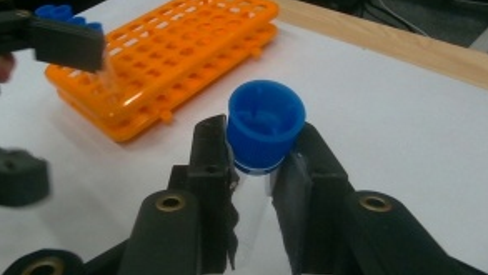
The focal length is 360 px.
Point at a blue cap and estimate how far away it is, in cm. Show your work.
Location: (267, 107)
Edges: (265, 80), (265, 172)
Size in pixels = 172 - 80 = 92 px
True size ≈ 2.2 cm
Distance = focal length · true size / size in pixels = 360 · 2.2 / 92 = 8.6 cm
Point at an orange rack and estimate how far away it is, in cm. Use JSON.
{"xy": [190, 40], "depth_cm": 37.5}
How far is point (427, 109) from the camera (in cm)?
33.1
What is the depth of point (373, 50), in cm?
44.0
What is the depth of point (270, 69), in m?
0.402
